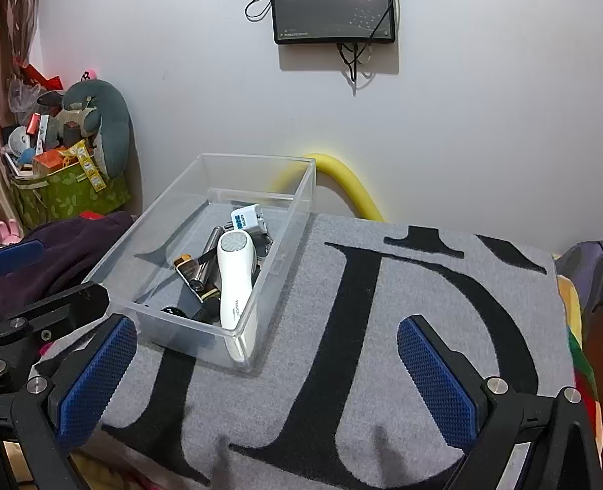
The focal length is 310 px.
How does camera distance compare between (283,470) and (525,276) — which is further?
(525,276)

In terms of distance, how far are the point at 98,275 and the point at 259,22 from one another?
3.511 ft

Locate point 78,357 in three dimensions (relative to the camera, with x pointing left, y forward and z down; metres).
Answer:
(0.065, 0.072, 0.035)

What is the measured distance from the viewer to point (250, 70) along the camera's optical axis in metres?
1.030

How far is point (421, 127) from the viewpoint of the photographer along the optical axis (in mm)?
988

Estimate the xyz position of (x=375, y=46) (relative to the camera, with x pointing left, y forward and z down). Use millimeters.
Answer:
(-268, 879, -653)

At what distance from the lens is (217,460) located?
185 millimetres

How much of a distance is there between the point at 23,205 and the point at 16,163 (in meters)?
0.234

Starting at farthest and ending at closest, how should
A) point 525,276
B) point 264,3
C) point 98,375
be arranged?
point 264,3
point 525,276
point 98,375

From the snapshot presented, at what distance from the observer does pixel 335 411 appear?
21.7 cm

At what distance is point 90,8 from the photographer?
951mm

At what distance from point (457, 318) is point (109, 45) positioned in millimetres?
1655

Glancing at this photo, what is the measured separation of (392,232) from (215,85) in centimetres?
103.3

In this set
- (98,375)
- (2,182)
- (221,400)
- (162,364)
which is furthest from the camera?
(2,182)

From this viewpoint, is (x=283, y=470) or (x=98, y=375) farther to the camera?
(x=283, y=470)

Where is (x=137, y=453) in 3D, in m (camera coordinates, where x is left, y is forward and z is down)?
(0.123, 0.183, 0.168)

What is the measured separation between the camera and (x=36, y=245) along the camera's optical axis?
165 millimetres

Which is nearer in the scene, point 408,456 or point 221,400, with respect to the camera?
point 408,456

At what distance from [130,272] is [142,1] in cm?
133.9

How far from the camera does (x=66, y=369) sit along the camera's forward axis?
0.215 ft

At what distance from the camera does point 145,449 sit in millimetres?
185

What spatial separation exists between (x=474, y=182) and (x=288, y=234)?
3.306ft

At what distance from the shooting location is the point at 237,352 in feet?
0.746
